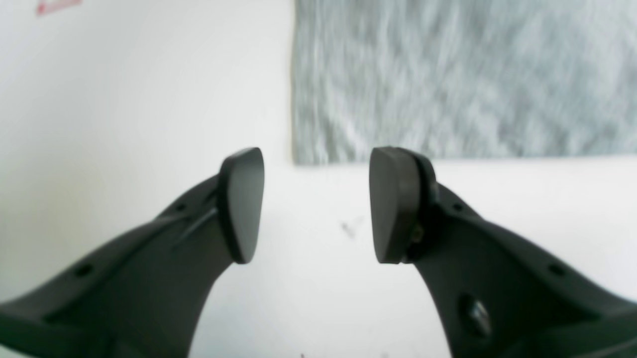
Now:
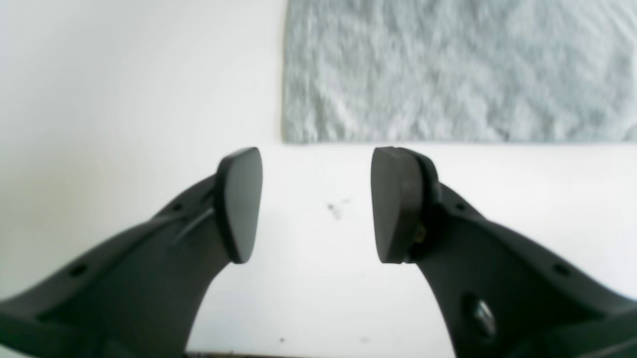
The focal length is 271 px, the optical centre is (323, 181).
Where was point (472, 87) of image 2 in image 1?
[481, 106]
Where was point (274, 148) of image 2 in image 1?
[285, 168]
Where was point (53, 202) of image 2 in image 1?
[77, 229]
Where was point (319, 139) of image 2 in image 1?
[330, 161]
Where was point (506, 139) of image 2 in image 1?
[520, 154]
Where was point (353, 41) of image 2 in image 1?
[359, 65]
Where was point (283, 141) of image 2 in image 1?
[294, 163]
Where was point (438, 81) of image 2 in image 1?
[447, 102]
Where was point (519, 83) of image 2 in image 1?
[530, 99]
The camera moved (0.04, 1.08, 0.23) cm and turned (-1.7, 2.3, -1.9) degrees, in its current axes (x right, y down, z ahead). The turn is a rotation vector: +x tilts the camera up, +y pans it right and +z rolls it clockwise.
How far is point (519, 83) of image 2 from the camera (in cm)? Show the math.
Same point in image 1: (530, 99)
Lens distortion: small
Corrected for the turn = (530, 99) rotated by (1.7, -2.3, 1.9) degrees = (518, 99)
Disparity in y = 99 - 83 = 16 px
Pixels from centre = 99 - 181 = -82 px
Depth = (focal length * move down - pixels from centre * move ahead) / disparity = (271 * 1.08 - (-82) * 0.23) / 16 = (292.68 - (-18.86)) / 16 = 311.54 / 16 = 19.5 cm
